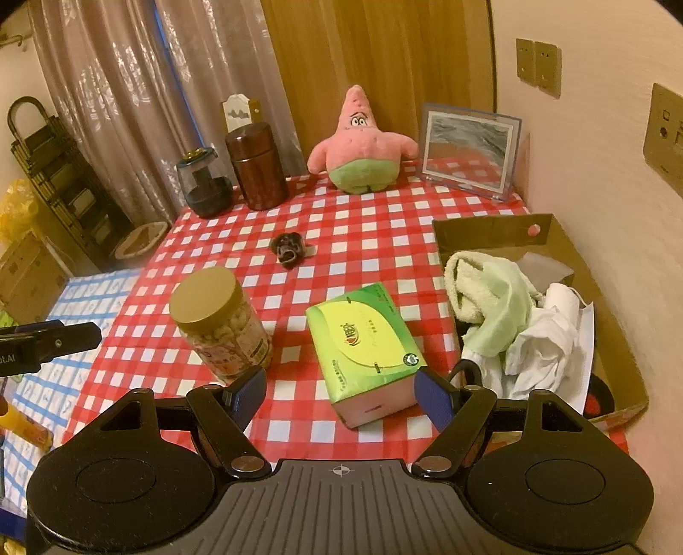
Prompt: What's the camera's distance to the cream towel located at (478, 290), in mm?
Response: Looks like 327 millimeters.

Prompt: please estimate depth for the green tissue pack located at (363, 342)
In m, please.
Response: Its depth is about 0.314 meters.

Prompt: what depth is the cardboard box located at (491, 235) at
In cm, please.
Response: It's about 46.2 centimeters away.

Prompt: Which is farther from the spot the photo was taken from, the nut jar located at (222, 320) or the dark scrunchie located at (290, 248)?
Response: That's the dark scrunchie.

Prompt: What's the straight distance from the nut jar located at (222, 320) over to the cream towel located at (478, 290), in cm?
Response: My estimate is 28.2 centimeters.

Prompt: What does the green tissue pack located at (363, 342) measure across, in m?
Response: I'd say 0.095 meters.

